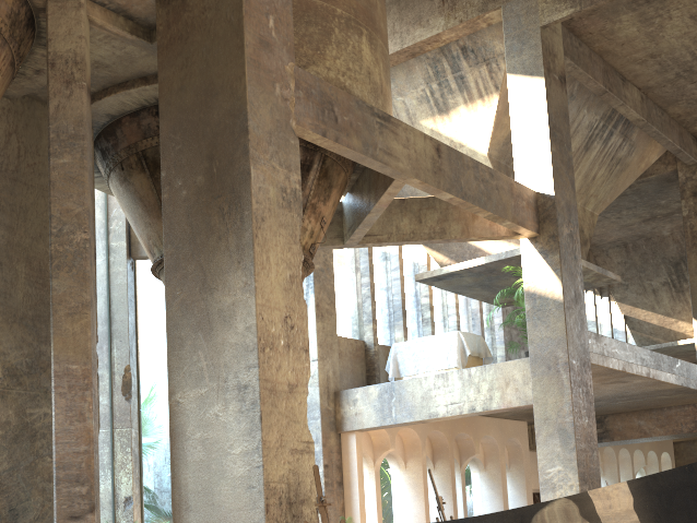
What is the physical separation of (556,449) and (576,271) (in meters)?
2.66

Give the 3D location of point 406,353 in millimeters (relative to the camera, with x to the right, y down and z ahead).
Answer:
(1000, 1565, 16395)

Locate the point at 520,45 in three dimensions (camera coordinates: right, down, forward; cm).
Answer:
(256, -316, 1491)

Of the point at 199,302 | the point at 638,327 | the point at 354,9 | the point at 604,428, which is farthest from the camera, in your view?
the point at 638,327

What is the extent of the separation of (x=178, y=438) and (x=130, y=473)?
543cm

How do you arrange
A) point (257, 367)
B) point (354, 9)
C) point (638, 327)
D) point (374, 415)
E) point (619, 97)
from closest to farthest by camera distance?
point (257, 367), point (354, 9), point (374, 415), point (619, 97), point (638, 327)

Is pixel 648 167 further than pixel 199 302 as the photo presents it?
Yes

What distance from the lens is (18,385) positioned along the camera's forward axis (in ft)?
32.2

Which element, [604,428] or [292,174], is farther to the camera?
[604,428]

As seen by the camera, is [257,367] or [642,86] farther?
[642,86]

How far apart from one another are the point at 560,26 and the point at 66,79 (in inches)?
353

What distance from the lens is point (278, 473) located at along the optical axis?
24.4 feet

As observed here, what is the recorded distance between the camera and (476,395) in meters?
14.6

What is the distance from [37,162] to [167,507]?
45.8m

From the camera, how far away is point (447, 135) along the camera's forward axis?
1697cm

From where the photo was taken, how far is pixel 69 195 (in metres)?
8.43

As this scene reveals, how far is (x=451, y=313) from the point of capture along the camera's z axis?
1997 cm

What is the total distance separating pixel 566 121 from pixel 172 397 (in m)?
8.84

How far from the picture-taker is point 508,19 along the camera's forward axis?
15.1m

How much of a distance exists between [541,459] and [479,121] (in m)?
6.06

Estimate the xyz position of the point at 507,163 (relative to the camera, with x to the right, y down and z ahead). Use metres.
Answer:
(2.78, -1.68, 17.23)

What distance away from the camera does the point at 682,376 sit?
1758 cm

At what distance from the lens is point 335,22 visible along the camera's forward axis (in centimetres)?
1122
